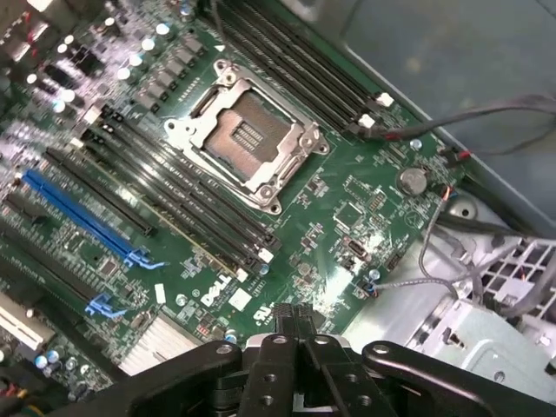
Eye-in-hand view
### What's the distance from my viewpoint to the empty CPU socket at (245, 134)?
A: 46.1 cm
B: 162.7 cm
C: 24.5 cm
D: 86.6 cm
C

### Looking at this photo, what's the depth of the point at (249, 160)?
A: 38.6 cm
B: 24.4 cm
B

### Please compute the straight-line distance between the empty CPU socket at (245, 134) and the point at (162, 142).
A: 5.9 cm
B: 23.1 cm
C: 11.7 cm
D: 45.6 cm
A

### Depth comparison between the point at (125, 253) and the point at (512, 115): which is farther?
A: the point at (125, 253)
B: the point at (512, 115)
A

